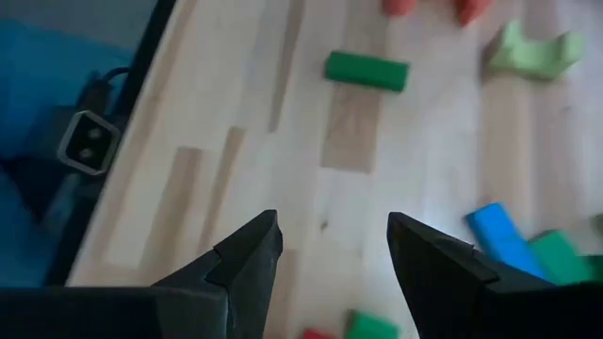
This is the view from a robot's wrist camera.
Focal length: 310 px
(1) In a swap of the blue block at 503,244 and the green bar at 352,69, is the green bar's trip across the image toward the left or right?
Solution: right
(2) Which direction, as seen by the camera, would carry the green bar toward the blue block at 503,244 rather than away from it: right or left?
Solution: right
